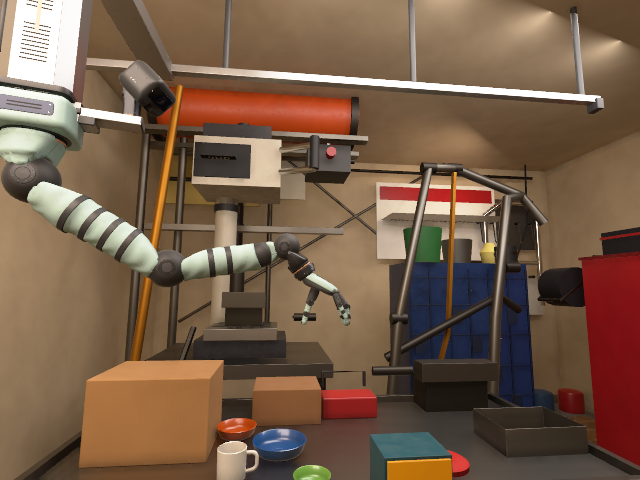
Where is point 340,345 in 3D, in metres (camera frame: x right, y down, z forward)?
(0.247, 1.270, 4.332)

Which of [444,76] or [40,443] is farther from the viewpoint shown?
[444,76]

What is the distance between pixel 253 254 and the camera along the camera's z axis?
3.247 ft

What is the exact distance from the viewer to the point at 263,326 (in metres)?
2.276

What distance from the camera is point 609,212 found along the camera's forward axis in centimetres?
395.9

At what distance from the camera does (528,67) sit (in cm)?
262.6

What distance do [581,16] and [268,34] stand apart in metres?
1.887

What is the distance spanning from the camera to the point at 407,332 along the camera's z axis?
3055 mm

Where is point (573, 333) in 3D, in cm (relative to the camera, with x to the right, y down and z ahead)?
(310.0, 114.3, 440.2)

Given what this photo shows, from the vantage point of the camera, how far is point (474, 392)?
5.456ft

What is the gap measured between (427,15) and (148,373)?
2.347 meters

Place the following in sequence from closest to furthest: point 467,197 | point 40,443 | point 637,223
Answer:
point 40,443
point 637,223
point 467,197

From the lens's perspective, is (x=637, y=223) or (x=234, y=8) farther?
(x=637, y=223)

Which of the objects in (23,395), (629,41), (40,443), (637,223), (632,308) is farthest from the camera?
(637,223)

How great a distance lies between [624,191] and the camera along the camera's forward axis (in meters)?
3.792

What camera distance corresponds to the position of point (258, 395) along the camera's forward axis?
4.776ft

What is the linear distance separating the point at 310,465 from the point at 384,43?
7.914 feet

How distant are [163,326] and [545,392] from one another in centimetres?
443.0

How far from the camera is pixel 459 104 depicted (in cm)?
316.3

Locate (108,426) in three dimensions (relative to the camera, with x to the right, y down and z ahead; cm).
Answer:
(-65.9, 58.1, 112.1)

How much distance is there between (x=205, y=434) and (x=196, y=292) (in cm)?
325.9

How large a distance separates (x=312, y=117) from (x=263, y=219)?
5.644ft

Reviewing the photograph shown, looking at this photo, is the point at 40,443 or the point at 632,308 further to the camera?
the point at 632,308
